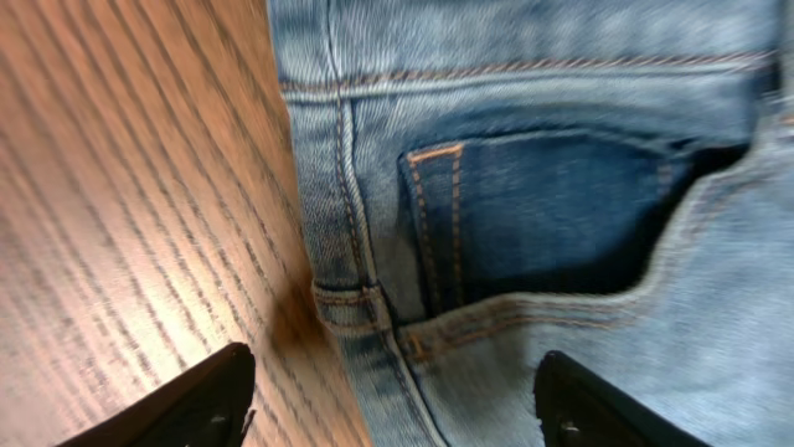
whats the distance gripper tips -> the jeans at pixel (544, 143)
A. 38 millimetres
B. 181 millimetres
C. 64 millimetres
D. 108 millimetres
C
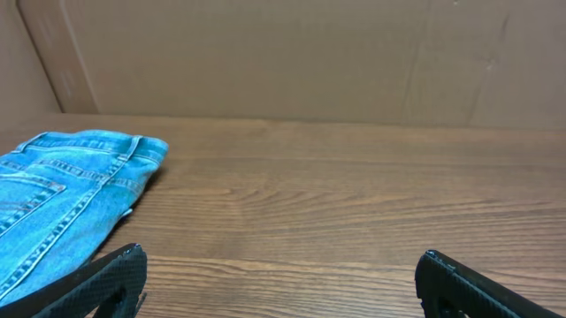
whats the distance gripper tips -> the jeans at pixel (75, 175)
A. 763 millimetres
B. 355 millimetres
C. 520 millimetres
B
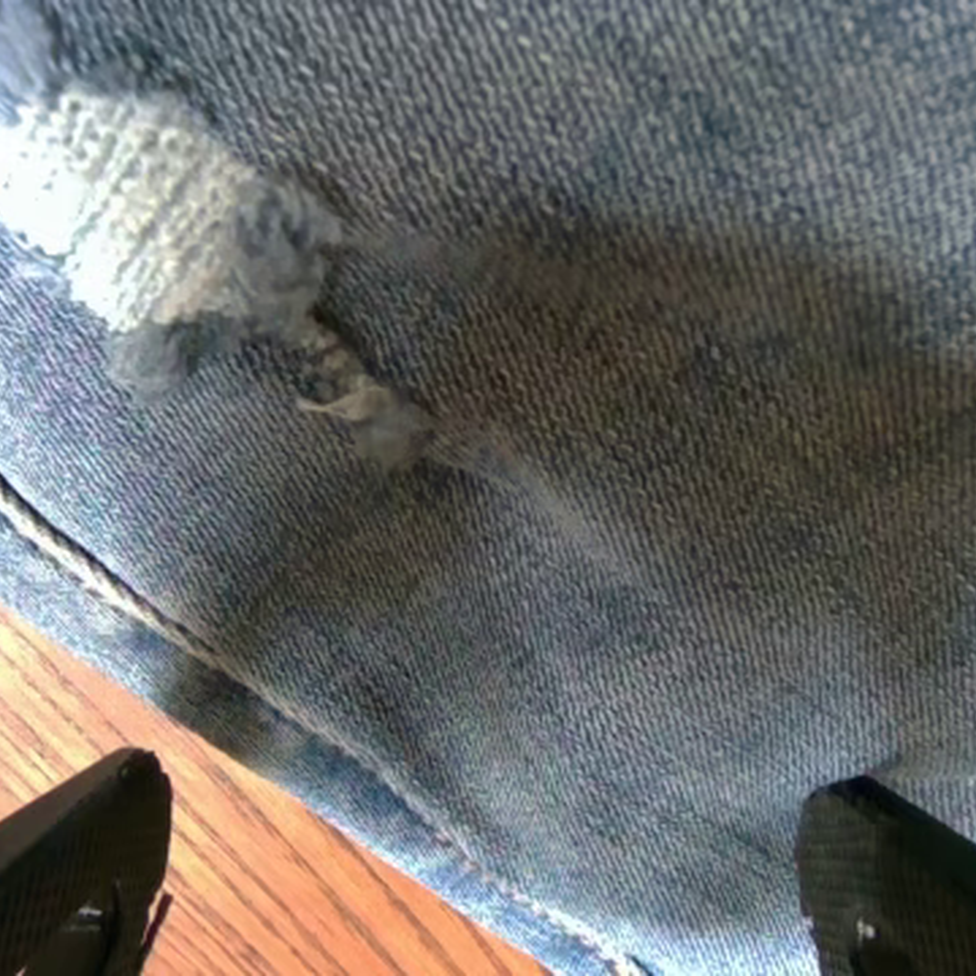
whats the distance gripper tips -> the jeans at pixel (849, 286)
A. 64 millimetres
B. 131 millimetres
A
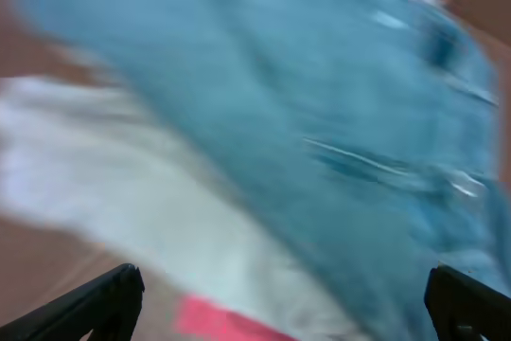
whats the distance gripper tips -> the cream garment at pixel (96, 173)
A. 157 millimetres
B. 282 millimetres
B
